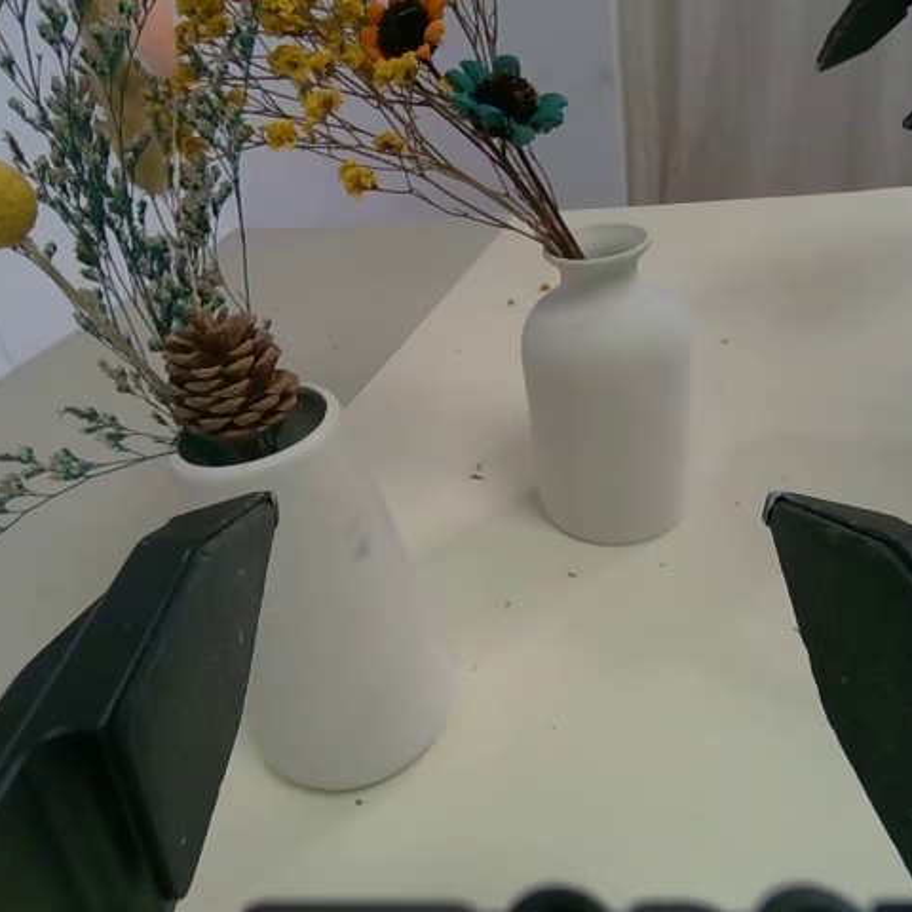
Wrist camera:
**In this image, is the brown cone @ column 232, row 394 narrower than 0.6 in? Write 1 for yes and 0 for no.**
0

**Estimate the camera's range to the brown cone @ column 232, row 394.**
That's 211 mm.

